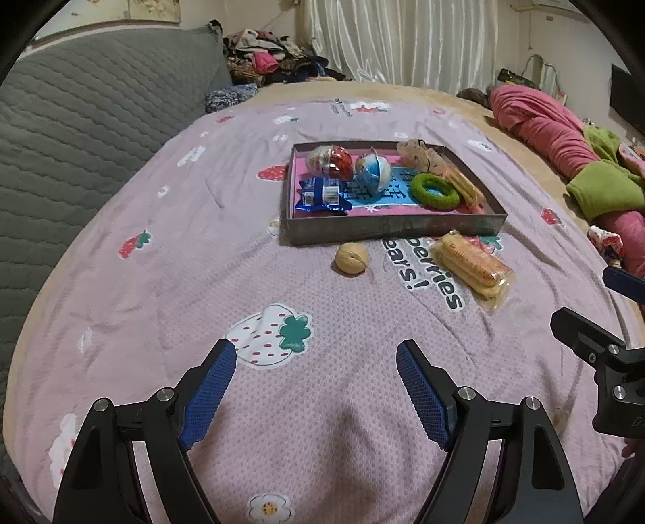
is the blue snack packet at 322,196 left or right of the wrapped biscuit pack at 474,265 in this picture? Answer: Left
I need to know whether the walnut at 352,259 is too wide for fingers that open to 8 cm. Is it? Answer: Nope
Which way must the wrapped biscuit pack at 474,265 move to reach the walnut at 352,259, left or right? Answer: Left
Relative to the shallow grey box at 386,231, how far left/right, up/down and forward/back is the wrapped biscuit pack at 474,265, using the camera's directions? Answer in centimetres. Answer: 7.5 cm to the right, then 4.3 cm down, then 7.2 cm back
